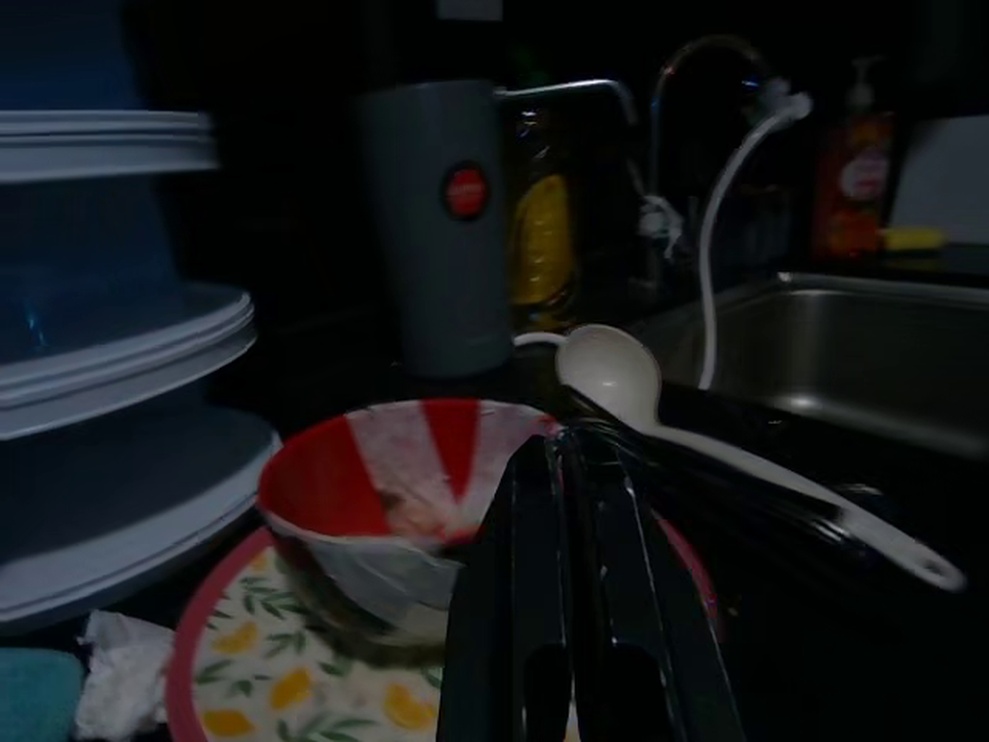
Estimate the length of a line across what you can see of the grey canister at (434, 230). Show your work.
True size: about 10.5 cm
Edge pixels: (377, 237), (503, 222)
Size in pixels = sqrt((503 - 377)^2 + (237 - 222)^2) = 127 px
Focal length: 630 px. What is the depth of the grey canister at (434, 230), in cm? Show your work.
Distance from the camera = focal length * true size / size in pixels = 630 * 10.5 / 127 = 52.1 cm
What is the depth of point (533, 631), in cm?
6.6
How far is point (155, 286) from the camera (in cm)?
43.3
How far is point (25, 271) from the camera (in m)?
0.384
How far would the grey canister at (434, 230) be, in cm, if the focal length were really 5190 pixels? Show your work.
Distance from the camera = focal length * true size / size in pixels = 5190 * 10.5 / 127 = 429.1 cm
